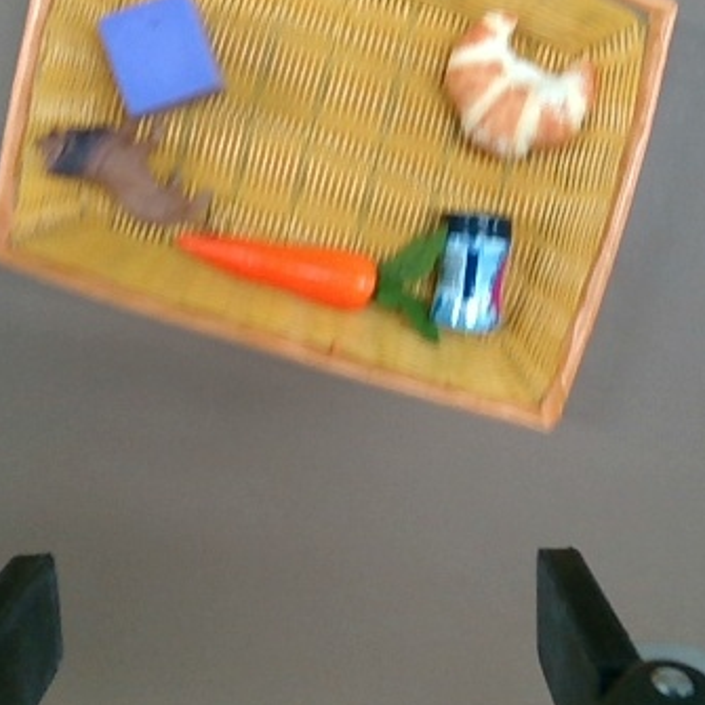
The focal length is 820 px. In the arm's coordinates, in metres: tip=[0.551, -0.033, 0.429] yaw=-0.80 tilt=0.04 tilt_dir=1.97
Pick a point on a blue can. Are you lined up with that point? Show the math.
Blue can: pixel (468, 299)
Where the gripper would land: (356, 297)
Error right in the image ≈ 0.074 m
Error up in the image ≈ -0.002 m
Image right, in the arm's axes = (cos(yaw), sin(yaw)) = (cos(-0.80), sin(-0.80)) = (0.697, -0.717)
Image up, in the arm's axes = (-sin(yaw), cos(yaw)) = (0.717, 0.697)
Move = error right × image right + error up × image up = 0.074 × (0.697, -0.717) + (-0.002) × (0.717, 0.697) = (0.050, -0.054) m
Goal = tip + move = (0.551, -0.033) + (0.050, -0.054) = (0.601, -0.087) m
Length of the move = √(0.050² + (-0.054)²) = 0.074 m
Lined up (within 0.02 m)? 0.074 ≥ 0.02, so no
